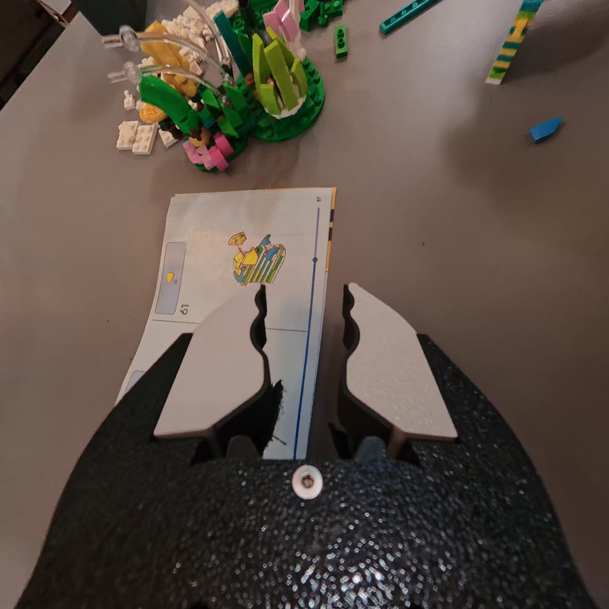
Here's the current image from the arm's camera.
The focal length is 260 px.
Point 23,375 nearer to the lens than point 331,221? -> No
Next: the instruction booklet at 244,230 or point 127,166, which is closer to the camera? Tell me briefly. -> The instruction booklet at 244,230, I think.
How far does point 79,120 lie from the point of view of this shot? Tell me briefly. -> Close to 9 in.
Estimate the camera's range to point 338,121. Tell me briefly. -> Looks like 7 in.
